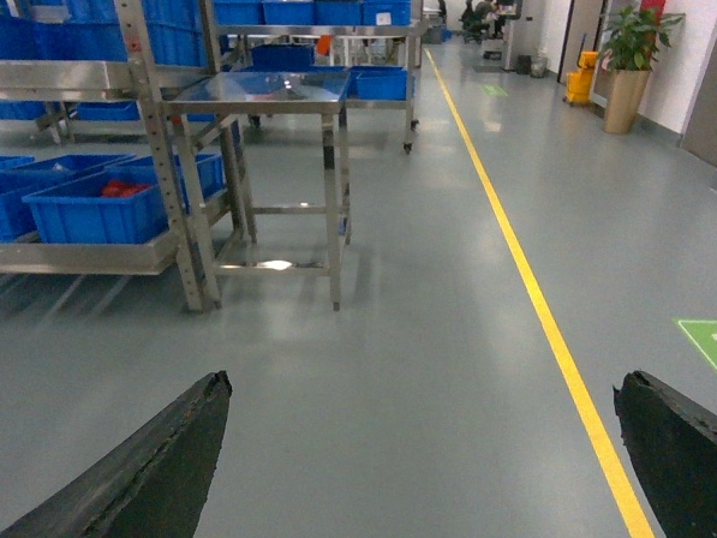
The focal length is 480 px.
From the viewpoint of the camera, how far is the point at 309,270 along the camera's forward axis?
179.4 centimetres

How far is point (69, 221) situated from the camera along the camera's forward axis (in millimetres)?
1582

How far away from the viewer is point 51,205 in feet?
5.13

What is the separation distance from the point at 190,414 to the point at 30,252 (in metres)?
1.84

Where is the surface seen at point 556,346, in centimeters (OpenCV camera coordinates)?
(69.5, 27.3, 166.2)

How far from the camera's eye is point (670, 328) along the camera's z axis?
1743 millimetres

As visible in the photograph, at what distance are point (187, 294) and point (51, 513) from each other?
1.86 m

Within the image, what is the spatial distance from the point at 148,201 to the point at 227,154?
583 mm

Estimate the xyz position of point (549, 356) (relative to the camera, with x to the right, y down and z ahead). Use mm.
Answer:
(652, 298, 1618)

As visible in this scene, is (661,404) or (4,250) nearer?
(661,404)

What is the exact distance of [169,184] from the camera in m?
1.60

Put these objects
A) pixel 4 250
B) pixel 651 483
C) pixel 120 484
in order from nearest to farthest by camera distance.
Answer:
1. pixel 120 484
2. pixel 651 483
3. pixel 4 250

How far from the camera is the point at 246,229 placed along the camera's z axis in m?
2.47

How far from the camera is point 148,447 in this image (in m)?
0.07

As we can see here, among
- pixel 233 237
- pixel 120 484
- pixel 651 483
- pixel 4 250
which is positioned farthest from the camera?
pixel 233 237

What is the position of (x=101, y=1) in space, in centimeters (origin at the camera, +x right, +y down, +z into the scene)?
(-87.0, -90.8, 168.4)

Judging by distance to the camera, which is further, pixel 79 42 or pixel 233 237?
pixel 233 237

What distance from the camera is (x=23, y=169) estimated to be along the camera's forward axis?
6.666 ft

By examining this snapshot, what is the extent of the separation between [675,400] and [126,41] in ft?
5.27

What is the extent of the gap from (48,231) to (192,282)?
0.47m

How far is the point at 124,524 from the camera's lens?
0.213ft

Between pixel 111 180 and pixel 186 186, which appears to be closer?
pixel 186 186
